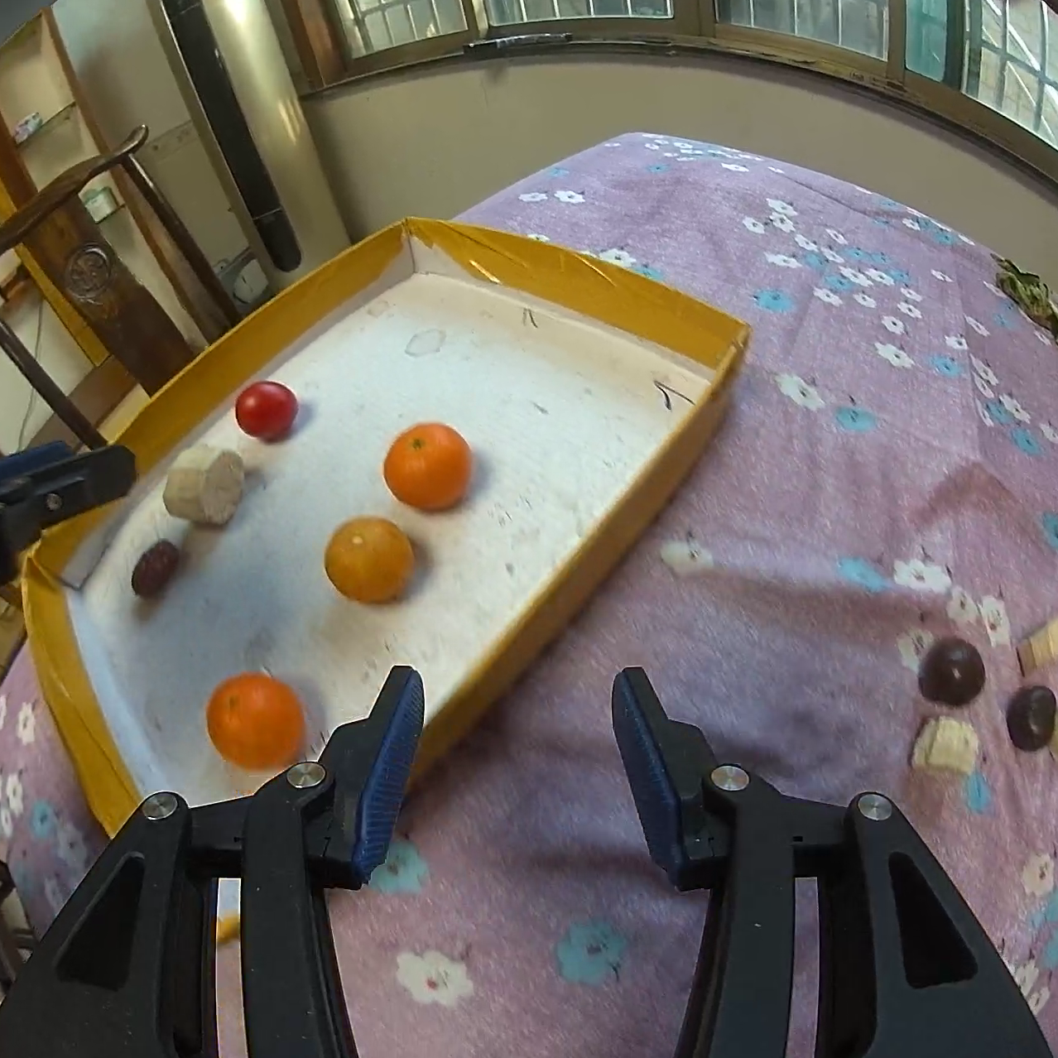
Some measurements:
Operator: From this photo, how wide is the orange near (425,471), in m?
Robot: 0.034 meters
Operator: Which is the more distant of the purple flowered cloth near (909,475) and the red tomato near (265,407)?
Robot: the red tomato
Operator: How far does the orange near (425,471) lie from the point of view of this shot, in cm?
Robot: 18.8 centimeters
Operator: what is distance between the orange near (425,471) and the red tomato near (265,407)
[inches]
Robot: 4.1 inches
